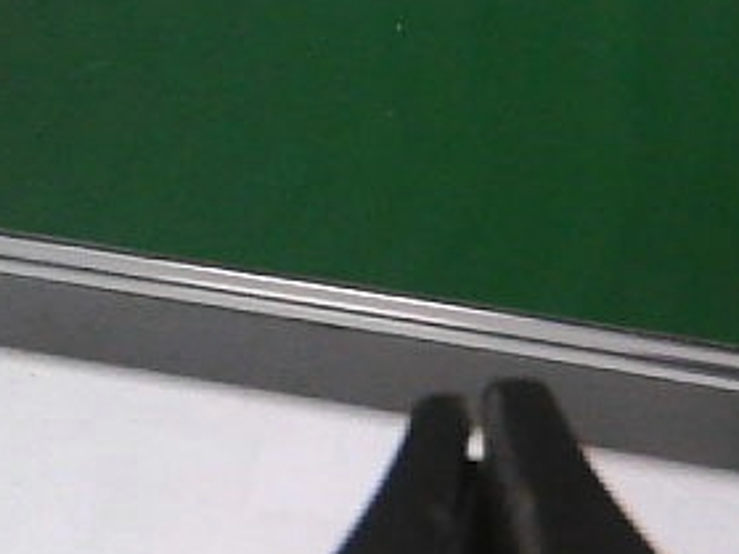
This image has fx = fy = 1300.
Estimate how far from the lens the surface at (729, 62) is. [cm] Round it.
37 centimetres.
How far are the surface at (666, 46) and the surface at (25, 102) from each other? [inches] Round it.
8 inches.
